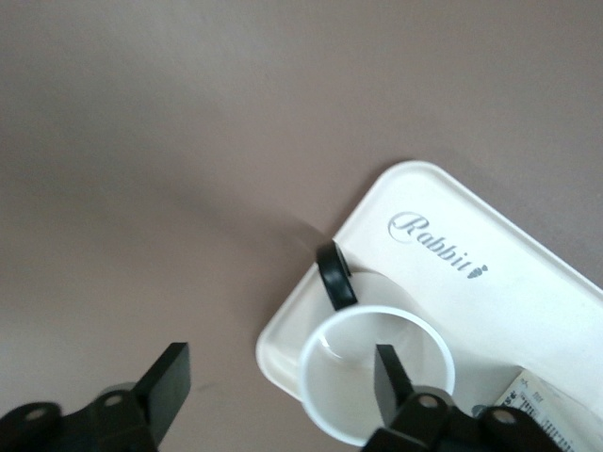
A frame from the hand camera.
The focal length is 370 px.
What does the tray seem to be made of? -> The tray seems to be made of smooth plastic.
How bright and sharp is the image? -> The image is rather dim and slightly soft, with muted colours and gentle shadows.
the depth at the handle seen at (334,274)? -> 22.4 centimetres
i need the depth for the surface at (459,79) -> 26.9 centimetres
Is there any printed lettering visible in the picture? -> Yes, printed lettering is visible.
